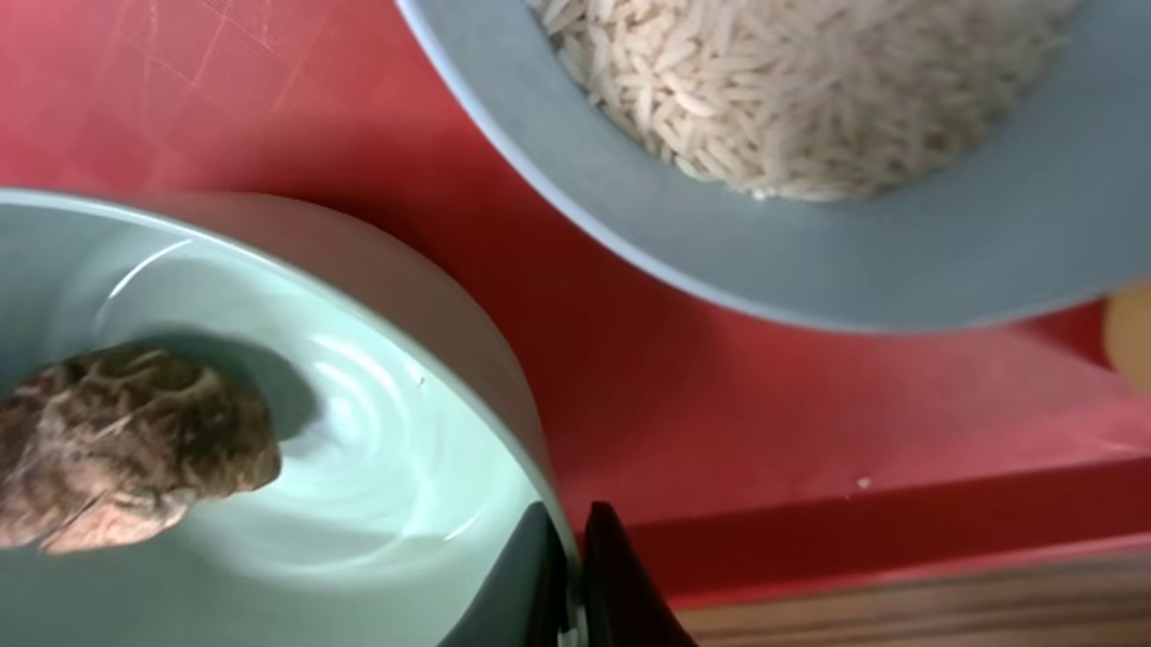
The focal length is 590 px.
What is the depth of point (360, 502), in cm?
12.2
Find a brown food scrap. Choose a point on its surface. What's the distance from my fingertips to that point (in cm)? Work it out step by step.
Where the fingertips would meet: at (570, 532), depth: about 9.5 cm
Brown food scrap: at (124, 441), depth: about 8.4 cm
Ahead = object depth - fingertip depth = 8.4 - 9.5 = -1.1 cm
Right of the fingertips: about -6.5 cm
Down from the fingertips: about -1.7 cm
Straight-line distance = sqrt(ahead^2 + right^2 + down^2) = sqrt((-1.1)^2 + (-6.5)^2 + (-1.7)^2) = 6.8 cm
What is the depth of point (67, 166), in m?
0.099
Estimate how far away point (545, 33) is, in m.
0.083
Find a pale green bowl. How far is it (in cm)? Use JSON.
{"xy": [324, 448], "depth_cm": 11.6}
